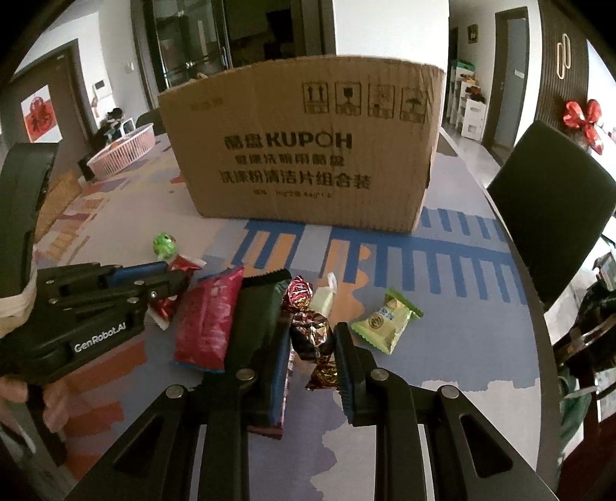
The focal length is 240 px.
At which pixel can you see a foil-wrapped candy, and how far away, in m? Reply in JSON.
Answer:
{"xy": [308, 328], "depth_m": 0.104}

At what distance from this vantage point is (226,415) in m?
0.053

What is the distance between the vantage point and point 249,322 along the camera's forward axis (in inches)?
5.40

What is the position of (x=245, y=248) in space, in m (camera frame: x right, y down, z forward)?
(-0.061, -0.016, 0.214)

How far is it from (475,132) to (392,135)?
3598mm

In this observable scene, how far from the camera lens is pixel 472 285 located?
16.7cm

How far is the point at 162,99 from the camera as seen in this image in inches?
5.42

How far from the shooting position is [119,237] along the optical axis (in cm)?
25.4

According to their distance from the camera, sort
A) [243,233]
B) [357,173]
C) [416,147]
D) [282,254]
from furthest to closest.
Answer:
[243,233] → [282,254] → [357,173] → [416,147]

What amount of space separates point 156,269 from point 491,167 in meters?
2.934

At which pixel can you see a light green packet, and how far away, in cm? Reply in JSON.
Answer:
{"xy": [387, 324], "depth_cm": 14.1}

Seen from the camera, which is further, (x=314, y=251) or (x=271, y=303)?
(x=314, y=251)

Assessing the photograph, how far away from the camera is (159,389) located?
5.07 inches

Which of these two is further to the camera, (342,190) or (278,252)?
(278,252)

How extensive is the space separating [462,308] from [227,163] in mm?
228

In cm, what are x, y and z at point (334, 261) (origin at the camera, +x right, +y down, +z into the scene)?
(1.9, -0.3, 19.5)

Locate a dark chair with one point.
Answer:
(546,200)

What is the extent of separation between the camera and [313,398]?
0.127 m

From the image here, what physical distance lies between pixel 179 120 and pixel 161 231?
0.470 feet

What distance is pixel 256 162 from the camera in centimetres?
18.0
